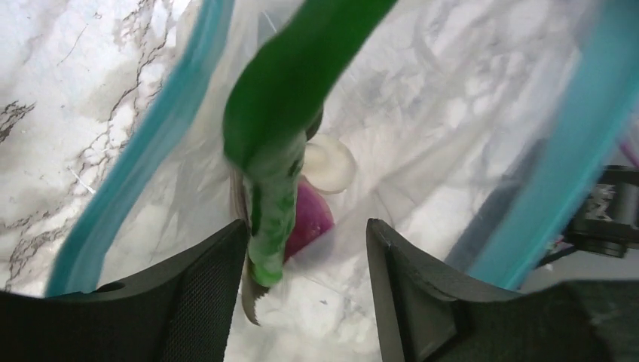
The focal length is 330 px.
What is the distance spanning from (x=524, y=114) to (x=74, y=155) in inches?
19.83

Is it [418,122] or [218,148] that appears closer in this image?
[218,148]

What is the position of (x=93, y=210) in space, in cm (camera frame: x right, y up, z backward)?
(-17.3, -1.9, -24.4)

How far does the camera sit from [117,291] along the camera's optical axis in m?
0.068

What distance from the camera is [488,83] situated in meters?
0.409

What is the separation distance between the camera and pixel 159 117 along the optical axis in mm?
261

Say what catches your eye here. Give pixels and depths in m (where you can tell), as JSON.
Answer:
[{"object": "zipper", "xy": [124, 185], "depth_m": 0.253}, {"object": "purple onion", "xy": [313, 218]}, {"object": "green vegetable", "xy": [286, 98]}]

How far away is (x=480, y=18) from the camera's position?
1.316 ft

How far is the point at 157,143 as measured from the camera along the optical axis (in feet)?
0.860

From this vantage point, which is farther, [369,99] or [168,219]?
[369,99]

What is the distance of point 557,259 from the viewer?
17.82 inches

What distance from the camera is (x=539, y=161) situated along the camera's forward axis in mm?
442

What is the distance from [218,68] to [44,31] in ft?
0.391

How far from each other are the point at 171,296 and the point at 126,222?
21.8 cm

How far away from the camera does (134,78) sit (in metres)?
0.253

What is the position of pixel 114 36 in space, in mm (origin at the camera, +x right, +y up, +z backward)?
(-159, 114, -247)

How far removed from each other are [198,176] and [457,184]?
0.957 feet

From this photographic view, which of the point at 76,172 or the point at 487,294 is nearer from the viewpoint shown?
the point at 487,294
